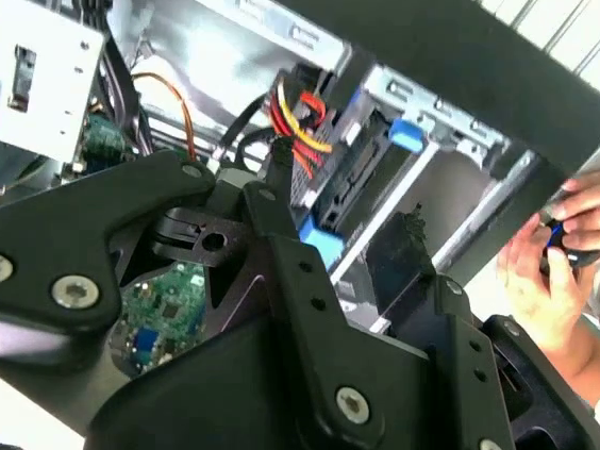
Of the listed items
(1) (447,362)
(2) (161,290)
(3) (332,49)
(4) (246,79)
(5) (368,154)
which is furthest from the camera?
(2) (161,290)

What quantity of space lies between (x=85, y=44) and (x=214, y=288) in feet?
0.392

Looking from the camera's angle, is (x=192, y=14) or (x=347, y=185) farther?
(x=192, y=14)

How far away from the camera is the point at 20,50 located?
165 millimetres

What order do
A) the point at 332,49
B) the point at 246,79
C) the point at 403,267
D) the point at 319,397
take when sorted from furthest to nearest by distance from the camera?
the point at 246,79, the point at 332,49, the point at 403,267, the point at 319,397

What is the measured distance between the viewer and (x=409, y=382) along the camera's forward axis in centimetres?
8.1

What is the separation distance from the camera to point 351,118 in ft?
0.714

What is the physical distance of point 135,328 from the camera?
0.463 metres

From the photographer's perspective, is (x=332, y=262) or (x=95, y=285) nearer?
(x=95, y=285)

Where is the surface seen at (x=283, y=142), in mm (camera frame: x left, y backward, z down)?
(6, -153, -30)

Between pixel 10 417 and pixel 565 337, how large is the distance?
578mm

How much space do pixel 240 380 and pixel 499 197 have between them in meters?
0.194

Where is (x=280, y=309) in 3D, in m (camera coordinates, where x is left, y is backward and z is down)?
(0.004, -0.079, 0.016)

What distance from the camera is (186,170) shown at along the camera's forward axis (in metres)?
0.105

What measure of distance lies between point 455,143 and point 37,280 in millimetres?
197

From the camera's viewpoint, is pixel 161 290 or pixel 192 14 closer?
pixel 192 14

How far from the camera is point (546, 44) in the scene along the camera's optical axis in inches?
13.45

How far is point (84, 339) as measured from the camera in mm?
61

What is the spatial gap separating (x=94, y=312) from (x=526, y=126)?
195 mm

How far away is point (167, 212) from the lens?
0.097 meters

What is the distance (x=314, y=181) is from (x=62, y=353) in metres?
0.180

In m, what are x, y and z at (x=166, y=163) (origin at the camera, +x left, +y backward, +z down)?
(0.032, -0.102, -0.015)

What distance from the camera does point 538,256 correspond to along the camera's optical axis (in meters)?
0.424
